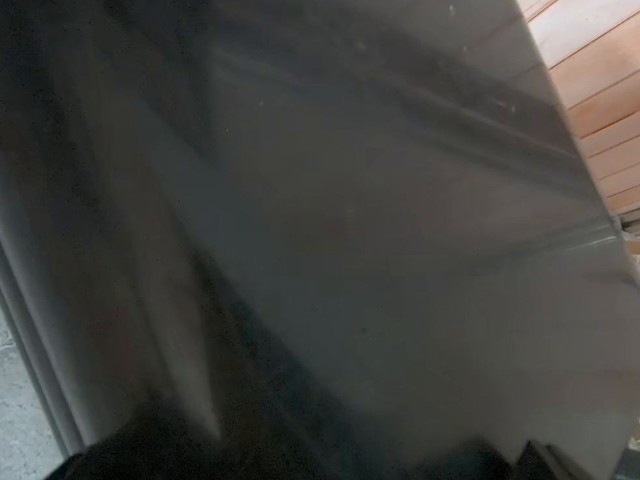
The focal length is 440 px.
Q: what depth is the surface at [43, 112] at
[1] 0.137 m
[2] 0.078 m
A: 2
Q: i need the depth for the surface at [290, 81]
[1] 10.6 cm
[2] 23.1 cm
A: 1
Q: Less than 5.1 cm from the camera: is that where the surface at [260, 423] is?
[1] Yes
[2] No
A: 2
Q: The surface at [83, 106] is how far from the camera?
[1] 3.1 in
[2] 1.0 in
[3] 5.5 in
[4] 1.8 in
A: 1
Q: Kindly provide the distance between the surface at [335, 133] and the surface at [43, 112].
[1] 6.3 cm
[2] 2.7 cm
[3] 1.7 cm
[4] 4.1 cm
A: 1
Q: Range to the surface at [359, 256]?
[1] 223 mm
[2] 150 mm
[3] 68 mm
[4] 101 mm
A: 4
